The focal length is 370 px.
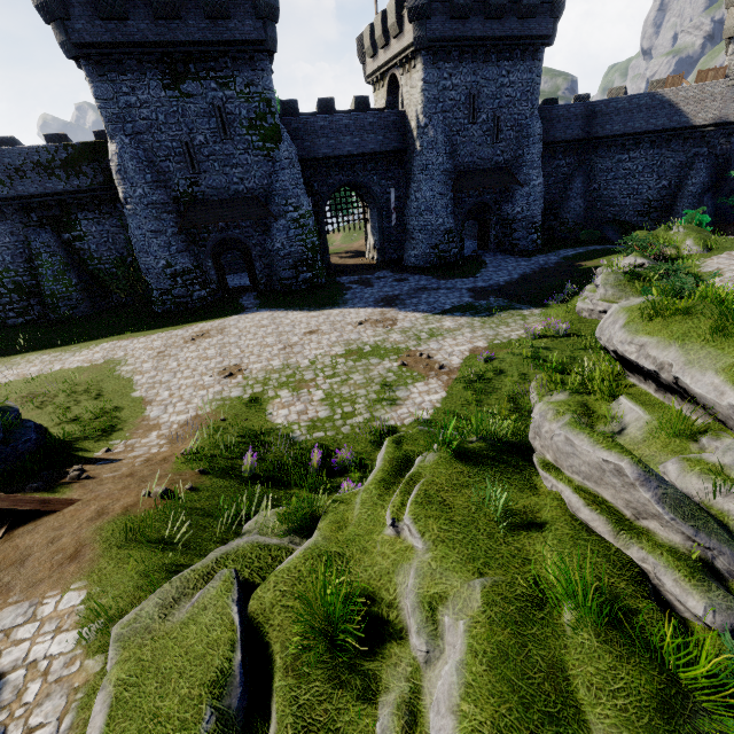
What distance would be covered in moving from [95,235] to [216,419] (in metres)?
21.5

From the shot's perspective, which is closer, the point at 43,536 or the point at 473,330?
the point at 43,536

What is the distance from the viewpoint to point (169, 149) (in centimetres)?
2208

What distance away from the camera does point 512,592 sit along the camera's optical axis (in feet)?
13.0

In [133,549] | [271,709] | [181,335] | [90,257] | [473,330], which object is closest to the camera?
[271,709]

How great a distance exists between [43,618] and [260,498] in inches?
159

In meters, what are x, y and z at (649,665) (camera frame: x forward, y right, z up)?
(3.33, 2.56, -2.71)

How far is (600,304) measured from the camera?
45.6ft

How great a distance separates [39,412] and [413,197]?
86.0 ft

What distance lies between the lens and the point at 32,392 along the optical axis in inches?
608

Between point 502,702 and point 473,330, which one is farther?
point 473,330

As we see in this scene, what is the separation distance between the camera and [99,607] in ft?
15.9

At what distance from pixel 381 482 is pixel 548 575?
3.03 meters

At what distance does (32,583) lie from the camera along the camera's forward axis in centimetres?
565

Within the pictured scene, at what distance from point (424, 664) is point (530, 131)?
3474cm

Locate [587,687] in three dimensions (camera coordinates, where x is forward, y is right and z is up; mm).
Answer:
(3211, 1932, -2805)

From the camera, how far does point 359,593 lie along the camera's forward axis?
4609mm

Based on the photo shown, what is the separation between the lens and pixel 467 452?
6609mm

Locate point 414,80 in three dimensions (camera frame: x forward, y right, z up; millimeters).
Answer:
(25703, 3333, 20040)

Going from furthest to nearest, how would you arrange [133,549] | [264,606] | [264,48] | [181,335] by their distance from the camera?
[264,48]
[181,335]
[133,549]
[264,606]

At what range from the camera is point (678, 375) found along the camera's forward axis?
6398 mm

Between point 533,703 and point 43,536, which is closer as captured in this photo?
point 533,703

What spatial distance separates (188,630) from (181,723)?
0.87 m
